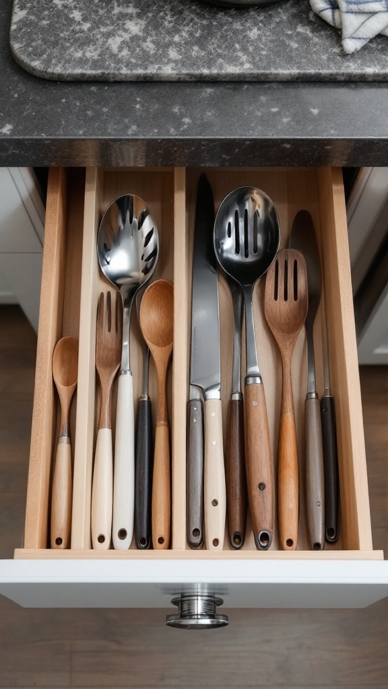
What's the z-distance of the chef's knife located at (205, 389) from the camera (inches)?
33.3 inches

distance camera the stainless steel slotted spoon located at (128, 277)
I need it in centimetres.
90.1 centimetres

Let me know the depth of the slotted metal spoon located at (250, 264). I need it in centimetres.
89.5 centimetres

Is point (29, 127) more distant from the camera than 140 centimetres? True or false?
false

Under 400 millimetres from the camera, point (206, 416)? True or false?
false

